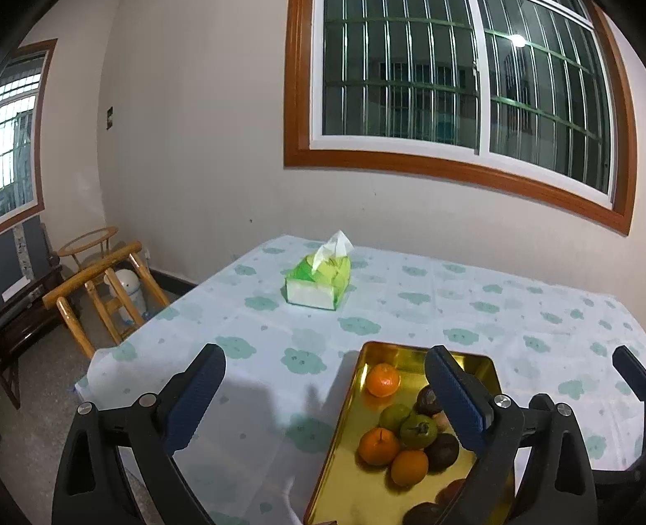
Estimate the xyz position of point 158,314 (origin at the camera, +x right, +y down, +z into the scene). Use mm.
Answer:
(-314, 96, 406)

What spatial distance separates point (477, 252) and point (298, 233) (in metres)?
0.70

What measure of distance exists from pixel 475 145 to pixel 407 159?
0.33 meters

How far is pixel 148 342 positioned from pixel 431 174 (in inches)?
35.16

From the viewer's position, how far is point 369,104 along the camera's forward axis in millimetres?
942

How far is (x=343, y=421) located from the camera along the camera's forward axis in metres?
0.23

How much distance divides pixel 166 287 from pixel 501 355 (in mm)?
1953

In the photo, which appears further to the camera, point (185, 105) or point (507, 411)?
point (185, 105)

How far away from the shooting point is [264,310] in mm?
441

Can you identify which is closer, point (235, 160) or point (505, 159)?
point (505, 159)

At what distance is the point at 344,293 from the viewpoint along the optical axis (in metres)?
0.50

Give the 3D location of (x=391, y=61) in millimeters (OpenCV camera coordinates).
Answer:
(293, -877, 817)

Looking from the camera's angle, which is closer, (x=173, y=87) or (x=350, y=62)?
(x=350, y=62)

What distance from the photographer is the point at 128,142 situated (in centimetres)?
132.3

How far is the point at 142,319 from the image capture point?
63.2 cm

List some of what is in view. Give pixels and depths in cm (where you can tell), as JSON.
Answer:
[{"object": "orange", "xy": [383, 379], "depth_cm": 26.7}, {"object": "wooden chair", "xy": [99, 301]}, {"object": "green fruit", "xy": [418, 426], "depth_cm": 18.6}, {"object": "gold metal tray", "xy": [344, 486], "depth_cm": 16.9}, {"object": "green tissue box", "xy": [319, 284], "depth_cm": 43.6}]

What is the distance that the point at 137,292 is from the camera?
1.23 metres

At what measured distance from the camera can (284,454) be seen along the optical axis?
0.669ft
